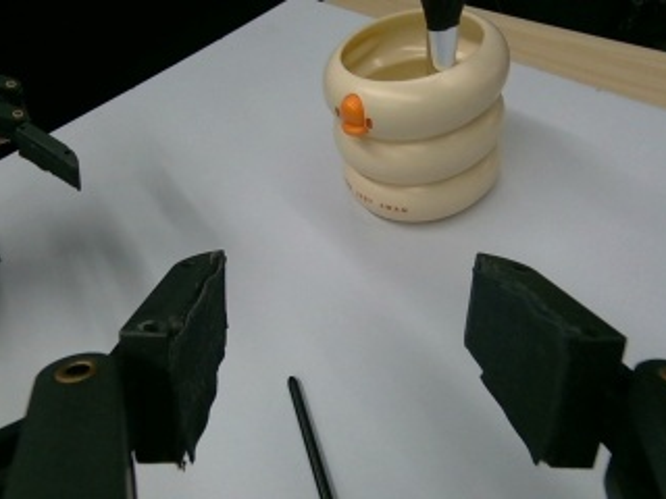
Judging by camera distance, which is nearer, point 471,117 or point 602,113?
point 471,117

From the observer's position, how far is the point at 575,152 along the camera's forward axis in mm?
311

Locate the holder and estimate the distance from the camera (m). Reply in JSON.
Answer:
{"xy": [419, 136], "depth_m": 0.241}

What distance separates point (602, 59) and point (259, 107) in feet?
1.013

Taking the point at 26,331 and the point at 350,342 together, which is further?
the point at 26,331

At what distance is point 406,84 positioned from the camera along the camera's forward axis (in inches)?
8.99

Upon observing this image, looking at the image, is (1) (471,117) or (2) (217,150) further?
(2) (217,150)

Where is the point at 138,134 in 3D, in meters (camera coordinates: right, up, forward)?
(-0.200, 0.119, 0.452)

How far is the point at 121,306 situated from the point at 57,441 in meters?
0.283

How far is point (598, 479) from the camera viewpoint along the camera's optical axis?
191 millimetres

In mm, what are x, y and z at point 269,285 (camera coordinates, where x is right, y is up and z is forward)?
(-42, -24, 292)

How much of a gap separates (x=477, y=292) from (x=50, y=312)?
32.6cm

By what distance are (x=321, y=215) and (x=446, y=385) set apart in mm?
147

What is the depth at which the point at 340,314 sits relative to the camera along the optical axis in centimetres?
26.7

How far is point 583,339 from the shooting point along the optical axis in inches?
2.79

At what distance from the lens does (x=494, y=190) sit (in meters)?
0.304

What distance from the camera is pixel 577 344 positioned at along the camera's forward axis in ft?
0.233

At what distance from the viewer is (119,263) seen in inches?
13.24
